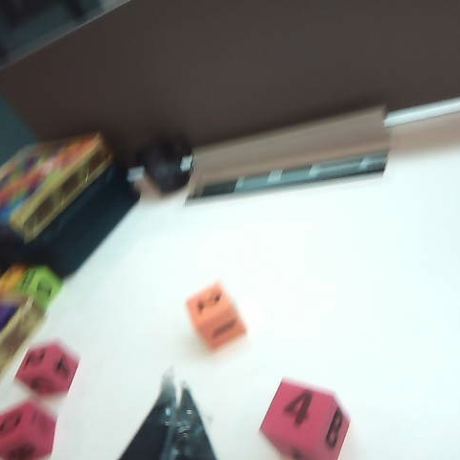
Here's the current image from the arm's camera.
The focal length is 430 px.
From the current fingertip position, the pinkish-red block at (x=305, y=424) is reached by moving 7.5 cm to the right, 23.6 cm down and 15.7 cm forward.
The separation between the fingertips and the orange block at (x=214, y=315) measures 40.0 cm.
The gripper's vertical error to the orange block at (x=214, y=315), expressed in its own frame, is 25.9 cm down.
